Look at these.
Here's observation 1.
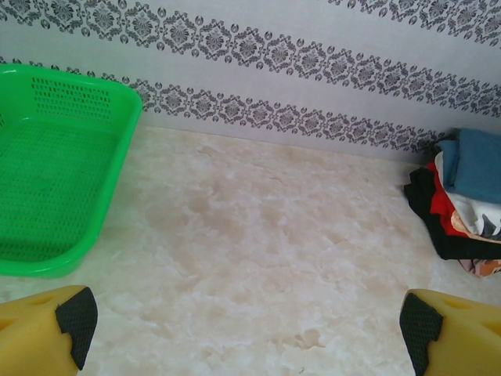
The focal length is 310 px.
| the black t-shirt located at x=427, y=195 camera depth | 65.9 cm. |
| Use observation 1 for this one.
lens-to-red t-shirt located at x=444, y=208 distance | 61.6 cm. |
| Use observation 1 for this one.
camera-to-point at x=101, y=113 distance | 57.9 cm. |
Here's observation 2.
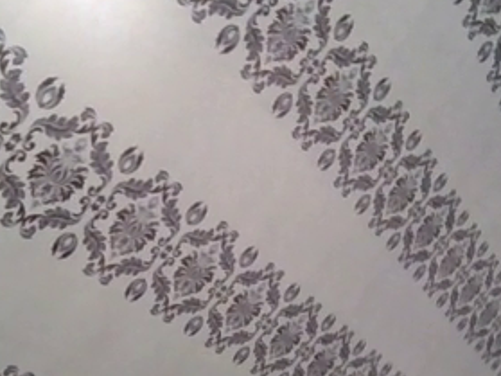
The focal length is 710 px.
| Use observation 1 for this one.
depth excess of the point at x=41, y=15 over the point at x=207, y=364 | 9.0 cm. |
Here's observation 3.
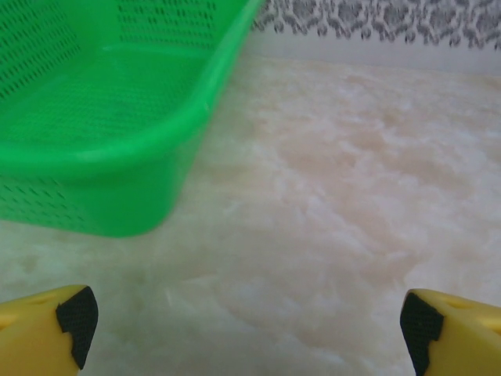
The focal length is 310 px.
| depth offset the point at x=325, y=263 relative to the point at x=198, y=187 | -4.8 cm. |
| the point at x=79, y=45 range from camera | 39.5 cm. |
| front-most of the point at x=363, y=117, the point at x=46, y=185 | The point at x=46, y=185. |
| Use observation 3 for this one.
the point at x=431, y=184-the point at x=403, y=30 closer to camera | The point at x=431, y=184. |
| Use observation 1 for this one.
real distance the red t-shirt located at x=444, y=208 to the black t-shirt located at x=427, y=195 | 5.0 cm. |
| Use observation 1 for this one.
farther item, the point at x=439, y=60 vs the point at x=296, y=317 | The point at x=439, y=60. |
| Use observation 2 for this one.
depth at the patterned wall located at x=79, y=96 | 33.2 cm. |
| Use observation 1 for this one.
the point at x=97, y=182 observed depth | 52.3 cm. |
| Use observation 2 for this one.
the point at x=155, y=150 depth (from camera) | 37.2 cm. |
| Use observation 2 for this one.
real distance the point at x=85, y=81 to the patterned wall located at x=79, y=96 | 0.7 cm. |
